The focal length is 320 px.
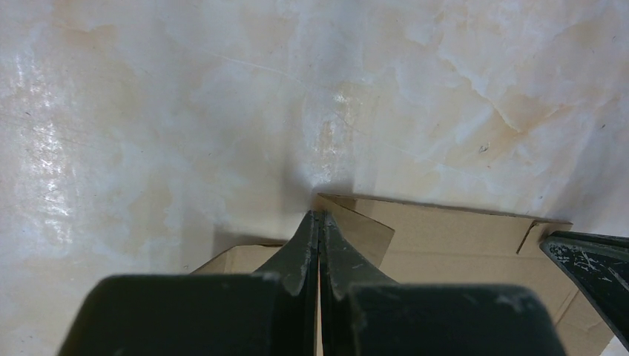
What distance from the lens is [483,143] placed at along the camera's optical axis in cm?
17.1

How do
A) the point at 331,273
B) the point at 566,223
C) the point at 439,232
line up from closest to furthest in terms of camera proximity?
1. the point at 331,273
2. the point at 439,232
3. the point at 566,223

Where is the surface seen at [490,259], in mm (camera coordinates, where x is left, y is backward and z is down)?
(-113, -210, 54)

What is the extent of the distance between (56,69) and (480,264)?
238 mm

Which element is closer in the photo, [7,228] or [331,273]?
[331,273]

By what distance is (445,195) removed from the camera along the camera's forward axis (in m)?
0.18

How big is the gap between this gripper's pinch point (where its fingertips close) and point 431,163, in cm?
6.6

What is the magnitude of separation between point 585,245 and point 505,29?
0.448ft

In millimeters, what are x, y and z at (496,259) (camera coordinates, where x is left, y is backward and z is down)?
(-118, -212, 55)

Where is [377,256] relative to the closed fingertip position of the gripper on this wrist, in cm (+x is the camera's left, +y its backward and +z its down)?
(-3.2, -3.0, 2.4)

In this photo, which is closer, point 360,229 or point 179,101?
point 179,101

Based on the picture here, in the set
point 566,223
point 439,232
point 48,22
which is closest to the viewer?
point 48,22

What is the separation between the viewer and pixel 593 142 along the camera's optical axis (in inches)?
7.70

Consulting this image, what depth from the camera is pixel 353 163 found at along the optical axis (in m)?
0.15

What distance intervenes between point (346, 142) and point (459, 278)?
129 mm

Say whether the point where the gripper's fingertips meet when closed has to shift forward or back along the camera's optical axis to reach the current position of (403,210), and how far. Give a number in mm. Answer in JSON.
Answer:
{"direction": "forward", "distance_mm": 24}

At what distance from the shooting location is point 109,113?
11.6cm

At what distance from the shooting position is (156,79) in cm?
11.6

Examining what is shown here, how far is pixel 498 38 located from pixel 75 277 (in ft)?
0.72

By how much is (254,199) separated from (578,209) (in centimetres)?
22.0

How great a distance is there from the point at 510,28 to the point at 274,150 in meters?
0.12

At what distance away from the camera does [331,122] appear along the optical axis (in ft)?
0.47

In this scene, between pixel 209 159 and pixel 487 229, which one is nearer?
pixel 209 159

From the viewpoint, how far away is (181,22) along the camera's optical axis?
0.366ft

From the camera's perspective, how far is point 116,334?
0.097 feet

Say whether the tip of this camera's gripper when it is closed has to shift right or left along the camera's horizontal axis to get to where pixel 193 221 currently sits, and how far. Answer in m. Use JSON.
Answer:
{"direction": "left", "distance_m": 0.056}

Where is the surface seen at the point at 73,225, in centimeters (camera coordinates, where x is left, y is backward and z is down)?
(10.0, -12.8, 1.9)
